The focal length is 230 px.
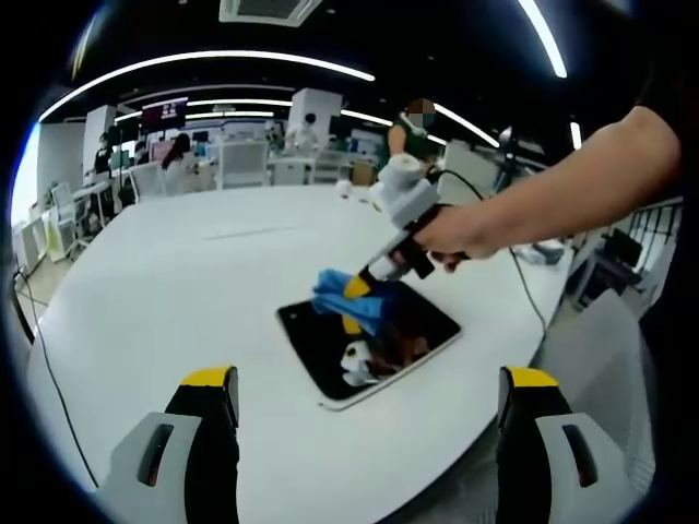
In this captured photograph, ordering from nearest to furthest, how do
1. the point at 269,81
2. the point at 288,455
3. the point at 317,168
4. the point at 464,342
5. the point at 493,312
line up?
the point at 288,455, the point at 464,342, the point at 493,312, the point at 317,168, the point at 269,81

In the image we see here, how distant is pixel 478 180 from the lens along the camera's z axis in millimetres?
1409

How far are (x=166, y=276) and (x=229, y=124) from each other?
21.677ft

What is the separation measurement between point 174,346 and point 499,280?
2.123ft

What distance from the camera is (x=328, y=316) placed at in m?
0.304

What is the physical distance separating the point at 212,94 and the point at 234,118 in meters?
1.038

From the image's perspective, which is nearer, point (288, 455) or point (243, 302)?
point (288, 455)

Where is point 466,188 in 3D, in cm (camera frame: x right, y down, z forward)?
(69.1, -51.8, 134.9)

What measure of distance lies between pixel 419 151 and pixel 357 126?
466.0cm

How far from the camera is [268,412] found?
0.172m

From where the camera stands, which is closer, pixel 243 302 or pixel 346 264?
pixel 243 302

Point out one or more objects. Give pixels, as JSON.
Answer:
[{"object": "mirror", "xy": [328, 371]}]

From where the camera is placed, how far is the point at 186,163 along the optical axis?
5.521 feet

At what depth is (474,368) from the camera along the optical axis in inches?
10.01

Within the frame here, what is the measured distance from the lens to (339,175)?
330.5 cm

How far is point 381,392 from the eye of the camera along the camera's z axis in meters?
0.215

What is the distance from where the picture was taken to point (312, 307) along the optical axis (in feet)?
1.029

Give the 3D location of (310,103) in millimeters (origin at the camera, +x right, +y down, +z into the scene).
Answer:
(-1283, -4133, 4671)
